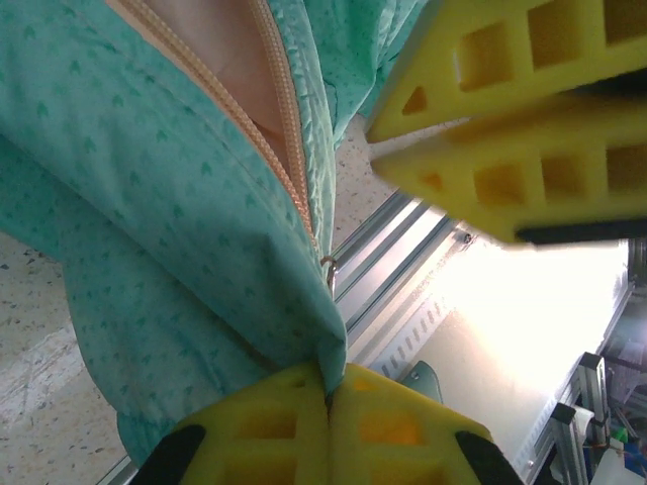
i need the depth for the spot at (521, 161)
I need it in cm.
It's roughly 7.7 cm from the lens.

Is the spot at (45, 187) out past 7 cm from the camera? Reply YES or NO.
YES.

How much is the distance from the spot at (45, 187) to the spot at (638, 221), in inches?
I'd say 7.6 in.

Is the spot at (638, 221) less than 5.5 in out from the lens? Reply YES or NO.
YES.

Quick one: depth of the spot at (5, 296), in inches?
I'd say 6.4 in.

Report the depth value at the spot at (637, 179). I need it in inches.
2.9 in from the camera.

